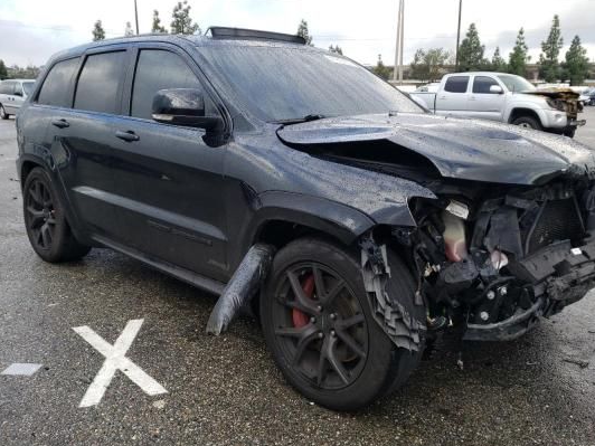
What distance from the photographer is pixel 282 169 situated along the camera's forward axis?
277 centimetres

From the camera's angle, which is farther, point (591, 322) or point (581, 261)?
point (591, 322)

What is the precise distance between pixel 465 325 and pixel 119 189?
99.2 inches

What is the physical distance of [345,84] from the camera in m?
3.84

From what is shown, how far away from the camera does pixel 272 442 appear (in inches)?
98.9

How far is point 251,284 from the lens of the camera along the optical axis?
2.74m

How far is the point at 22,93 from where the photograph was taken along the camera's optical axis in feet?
78.0

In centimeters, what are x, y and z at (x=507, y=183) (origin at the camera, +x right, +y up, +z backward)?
(91, 17, -240)

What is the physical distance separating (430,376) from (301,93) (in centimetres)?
184

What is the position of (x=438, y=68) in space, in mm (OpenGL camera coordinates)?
(18295, 19958, -71706)

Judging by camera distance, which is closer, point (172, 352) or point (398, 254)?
point (398, 254)

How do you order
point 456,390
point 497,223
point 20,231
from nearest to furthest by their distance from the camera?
point 497,223 → point 456,390 → point 20,231

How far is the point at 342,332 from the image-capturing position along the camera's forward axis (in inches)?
103

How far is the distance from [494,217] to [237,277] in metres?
1.26

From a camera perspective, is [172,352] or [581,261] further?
[172,352]

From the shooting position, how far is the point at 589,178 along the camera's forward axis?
277 cm

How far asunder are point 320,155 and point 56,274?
3.07 metres

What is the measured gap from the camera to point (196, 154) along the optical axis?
3.21 meters

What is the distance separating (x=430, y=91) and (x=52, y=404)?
17.7 metres

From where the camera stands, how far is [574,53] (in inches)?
2764

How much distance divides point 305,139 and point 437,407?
1.50 m

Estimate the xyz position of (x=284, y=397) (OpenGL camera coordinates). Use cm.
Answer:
(-7, -90, -286)

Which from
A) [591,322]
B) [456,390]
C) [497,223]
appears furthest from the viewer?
[591,322]
